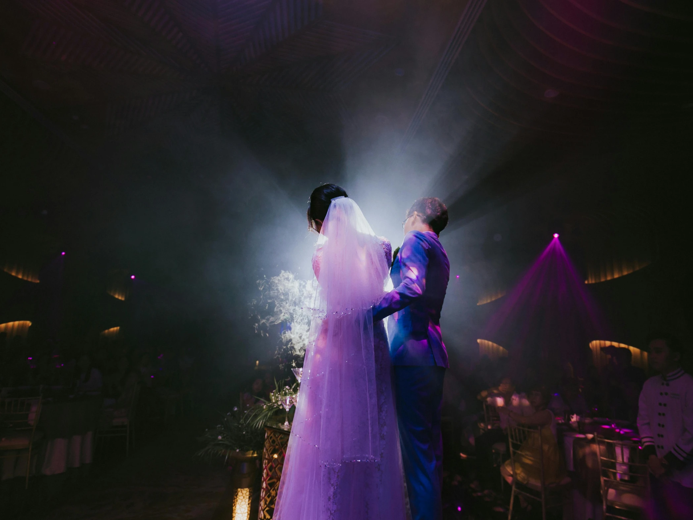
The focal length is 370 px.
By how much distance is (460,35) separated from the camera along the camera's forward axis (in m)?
3.22

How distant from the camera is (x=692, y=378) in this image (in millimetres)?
2732

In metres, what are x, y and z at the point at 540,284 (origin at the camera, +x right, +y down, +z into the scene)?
(4.80, 0.62, 9.14)

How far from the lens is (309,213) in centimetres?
216

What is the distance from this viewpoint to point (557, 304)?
8907 millimetres

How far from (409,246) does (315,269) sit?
1.68 ft

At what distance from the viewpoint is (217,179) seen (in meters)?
6.64

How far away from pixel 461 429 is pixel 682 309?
4.22m

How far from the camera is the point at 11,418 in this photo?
4852mm

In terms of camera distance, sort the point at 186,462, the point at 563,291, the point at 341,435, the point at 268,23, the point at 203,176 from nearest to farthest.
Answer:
the point at 341,435 → the point at 268,23 → the point at 186,462 → the point at 203,176 → the point at 563,291

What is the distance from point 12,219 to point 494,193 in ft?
32.0

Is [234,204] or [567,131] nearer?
[567,131]

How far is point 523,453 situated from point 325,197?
3085 mm

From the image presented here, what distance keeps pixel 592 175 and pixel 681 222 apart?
182 cm

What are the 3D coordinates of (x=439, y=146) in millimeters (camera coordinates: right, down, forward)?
(1180, -1439, 4697)

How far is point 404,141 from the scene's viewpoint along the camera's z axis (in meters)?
4.92

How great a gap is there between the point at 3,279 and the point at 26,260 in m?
0.65

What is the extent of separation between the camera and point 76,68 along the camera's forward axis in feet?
12.8

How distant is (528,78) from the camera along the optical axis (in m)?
3.22

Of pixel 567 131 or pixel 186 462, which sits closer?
pixel 567 131

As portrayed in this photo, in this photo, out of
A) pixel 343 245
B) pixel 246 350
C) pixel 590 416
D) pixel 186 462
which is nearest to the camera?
pixel 343 245

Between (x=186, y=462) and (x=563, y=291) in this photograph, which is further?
(x=563, y=291)

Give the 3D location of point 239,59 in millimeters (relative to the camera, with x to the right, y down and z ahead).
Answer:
(-1068, -1989, 3712)
